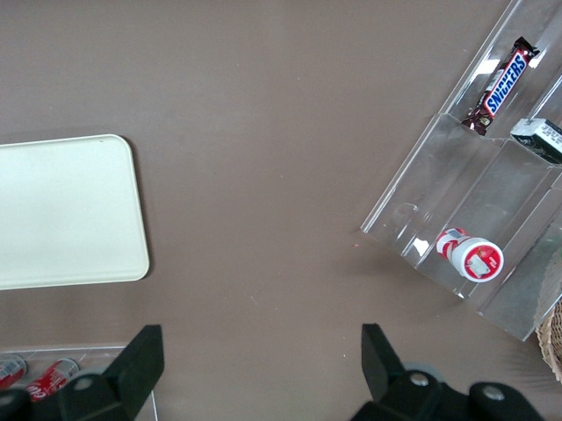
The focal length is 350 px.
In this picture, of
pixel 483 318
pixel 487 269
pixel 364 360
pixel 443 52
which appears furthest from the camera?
pixel 483 318

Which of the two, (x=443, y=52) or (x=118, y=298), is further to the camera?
(x=118, y=298)

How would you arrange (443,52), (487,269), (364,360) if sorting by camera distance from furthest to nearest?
(443,52) → (487,269) → (364,360)

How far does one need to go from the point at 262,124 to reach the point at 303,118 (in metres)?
0.067

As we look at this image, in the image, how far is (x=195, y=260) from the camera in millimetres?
624

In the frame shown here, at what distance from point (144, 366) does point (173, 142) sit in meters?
0.513

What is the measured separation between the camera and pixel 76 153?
1.978 ft

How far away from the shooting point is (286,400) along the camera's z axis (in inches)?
25.99

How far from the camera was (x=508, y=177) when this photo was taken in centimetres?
56.4

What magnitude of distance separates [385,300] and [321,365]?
0.561 feet

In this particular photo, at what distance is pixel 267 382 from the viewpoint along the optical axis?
0.657 metres

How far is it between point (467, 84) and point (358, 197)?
0.778ft

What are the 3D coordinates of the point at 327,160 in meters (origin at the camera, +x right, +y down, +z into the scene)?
(0.069, -0.080, 0.580)

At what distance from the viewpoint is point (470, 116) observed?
512mm

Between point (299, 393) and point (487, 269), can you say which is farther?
point (299, 393)

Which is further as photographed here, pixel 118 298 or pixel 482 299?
pixel 118 298

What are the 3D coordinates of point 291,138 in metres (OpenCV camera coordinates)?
(0.009, -0.116, 0.576)

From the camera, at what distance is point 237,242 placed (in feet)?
2.012

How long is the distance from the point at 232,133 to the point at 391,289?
38.5 cm

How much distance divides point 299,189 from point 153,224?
10.43 inches

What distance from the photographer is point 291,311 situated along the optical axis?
2.064 feet

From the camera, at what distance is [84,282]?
0.642 metres

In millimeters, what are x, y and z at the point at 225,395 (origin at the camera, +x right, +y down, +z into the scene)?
(-116, 357, 666)
